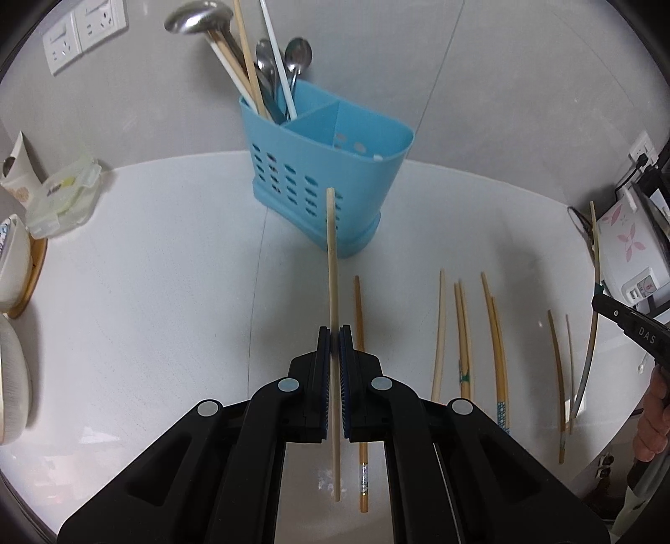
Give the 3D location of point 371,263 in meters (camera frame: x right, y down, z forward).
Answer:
(0.044, -0.013, 0.283)

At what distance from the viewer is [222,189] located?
1.014 ft

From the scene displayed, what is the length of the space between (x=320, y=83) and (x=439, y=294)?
29.3 cm

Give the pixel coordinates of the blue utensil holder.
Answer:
(326, 183)

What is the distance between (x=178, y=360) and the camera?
21.3cm

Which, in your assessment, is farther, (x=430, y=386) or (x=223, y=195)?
(x=223, y=195)

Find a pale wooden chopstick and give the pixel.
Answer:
(331, 251)

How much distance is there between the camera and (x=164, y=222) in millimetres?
278

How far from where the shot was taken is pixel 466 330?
0.841 ft

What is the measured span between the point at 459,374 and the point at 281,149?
11.12 inches

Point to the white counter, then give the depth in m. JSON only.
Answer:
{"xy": [146, 314], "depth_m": 0.227}

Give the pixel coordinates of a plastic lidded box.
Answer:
(63,197)

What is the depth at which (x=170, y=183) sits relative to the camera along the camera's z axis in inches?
12.12

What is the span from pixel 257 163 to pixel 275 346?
189 mm

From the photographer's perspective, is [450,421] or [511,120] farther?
[511,120]

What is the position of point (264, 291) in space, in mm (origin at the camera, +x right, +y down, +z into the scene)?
(-69, 16, 255)

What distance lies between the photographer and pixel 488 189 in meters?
0.38

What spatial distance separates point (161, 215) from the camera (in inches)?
11.14

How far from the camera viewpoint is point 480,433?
1.95 inches

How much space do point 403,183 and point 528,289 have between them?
0.24 metres

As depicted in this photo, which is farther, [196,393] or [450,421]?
[196,393]
